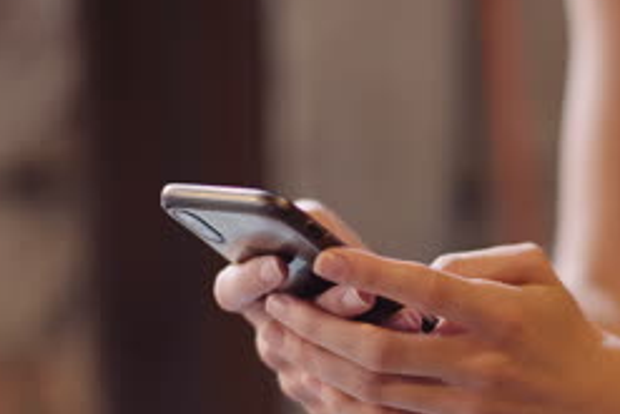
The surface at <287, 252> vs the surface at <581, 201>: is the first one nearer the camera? yes
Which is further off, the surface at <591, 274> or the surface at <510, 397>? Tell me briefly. The surface at <591, 274>, I'd say.
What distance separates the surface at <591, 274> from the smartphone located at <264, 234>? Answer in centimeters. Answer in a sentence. My estimate is 35.5 cm.
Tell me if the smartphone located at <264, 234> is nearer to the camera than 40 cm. no
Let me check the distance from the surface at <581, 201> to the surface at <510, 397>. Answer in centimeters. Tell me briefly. ~34.2 cm
